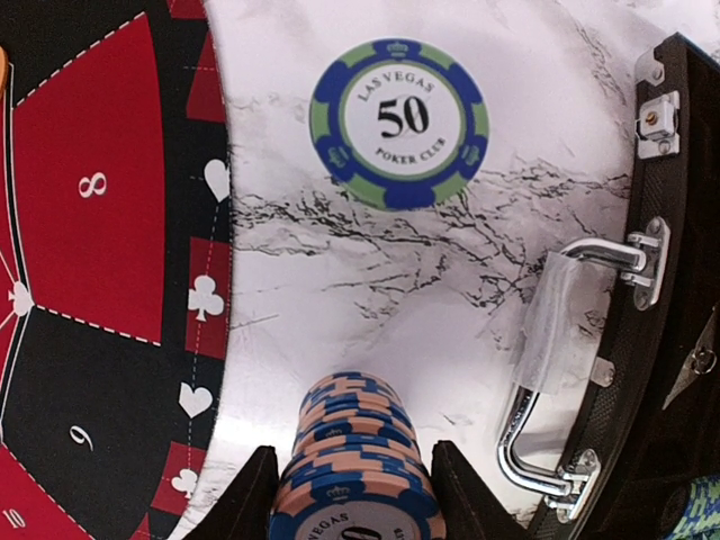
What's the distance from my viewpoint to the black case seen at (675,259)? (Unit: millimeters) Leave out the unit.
108
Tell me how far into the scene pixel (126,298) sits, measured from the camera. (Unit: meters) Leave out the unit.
0.131
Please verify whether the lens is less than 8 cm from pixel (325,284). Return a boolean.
False
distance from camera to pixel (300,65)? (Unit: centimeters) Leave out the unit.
12.9
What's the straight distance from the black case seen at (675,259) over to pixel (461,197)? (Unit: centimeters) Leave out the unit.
8.7
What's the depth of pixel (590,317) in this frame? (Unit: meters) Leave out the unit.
0.143
